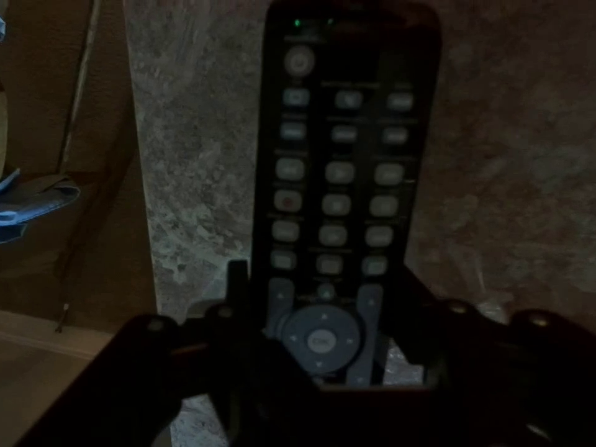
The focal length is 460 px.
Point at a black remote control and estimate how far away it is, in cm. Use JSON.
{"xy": [350, 54], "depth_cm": 12.2}
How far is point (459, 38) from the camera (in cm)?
19.2
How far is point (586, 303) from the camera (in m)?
0.213
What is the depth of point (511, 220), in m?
0.211
